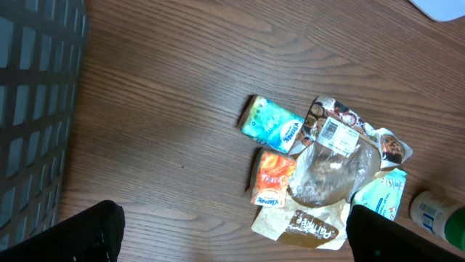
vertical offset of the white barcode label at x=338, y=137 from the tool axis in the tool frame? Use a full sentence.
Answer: The up/down offset of the white barcode label at x=338, y=137 from the tool axis, in the gripper frame, is 8 cm down.
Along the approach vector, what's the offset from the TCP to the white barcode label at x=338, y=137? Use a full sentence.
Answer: Depth-wise, along the approach, the white barcode label at x=338, y=137 lies in front of the fingers by 22 cm.
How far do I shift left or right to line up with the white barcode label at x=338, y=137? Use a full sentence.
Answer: With respect to the gripper tips, the lateral displacement of the white barcode label at x=338, y=137 is 14 cm right.
